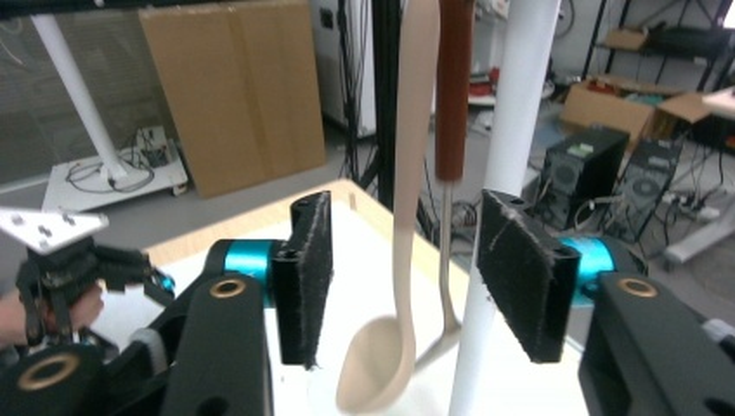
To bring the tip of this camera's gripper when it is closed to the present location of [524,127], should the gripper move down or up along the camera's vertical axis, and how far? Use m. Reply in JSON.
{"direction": "up", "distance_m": 0.042}

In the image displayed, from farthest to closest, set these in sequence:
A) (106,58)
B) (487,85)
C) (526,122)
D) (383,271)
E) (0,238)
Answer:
(487,85), (106,58), (0,238), (383,271), (526,122)

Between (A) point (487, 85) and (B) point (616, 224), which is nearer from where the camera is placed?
(B) point (616, 224)

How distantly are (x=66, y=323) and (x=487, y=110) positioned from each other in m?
2.835

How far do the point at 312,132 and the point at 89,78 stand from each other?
127.1cm

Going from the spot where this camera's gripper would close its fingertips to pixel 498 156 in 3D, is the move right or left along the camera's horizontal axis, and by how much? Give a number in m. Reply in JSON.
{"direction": "right", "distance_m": 0.053}

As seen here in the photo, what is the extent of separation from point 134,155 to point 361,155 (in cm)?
132.6

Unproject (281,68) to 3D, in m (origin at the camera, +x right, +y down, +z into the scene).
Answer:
(-0.429, -0.689, 1.870)

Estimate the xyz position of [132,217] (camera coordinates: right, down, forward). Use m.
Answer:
(-1.167, 0.053, 1.859)

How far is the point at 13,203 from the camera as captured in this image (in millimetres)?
2022

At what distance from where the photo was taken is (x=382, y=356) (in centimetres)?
31.3

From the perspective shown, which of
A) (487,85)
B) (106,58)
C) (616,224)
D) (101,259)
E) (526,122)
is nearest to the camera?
(526,122)

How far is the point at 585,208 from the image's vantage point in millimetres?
1577

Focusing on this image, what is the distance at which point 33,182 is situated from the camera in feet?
7.204

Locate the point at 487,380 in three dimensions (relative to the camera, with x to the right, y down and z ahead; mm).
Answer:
(140, 202, 437)

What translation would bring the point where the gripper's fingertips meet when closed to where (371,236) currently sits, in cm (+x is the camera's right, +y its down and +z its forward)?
(-0.2, 4.6, 55.9)

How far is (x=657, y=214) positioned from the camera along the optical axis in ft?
5.653

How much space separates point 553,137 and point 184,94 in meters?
2.159

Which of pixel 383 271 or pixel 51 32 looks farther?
pixel 51 32

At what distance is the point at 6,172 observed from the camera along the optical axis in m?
2.114

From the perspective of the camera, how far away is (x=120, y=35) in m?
2.061

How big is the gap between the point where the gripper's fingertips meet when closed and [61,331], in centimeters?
38.4

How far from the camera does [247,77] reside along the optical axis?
180.7cm

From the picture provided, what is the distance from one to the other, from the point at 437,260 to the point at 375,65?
102.1 cm

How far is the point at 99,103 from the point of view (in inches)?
84.71

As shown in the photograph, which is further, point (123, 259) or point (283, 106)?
point (283, 106)

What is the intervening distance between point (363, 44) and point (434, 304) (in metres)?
1.341
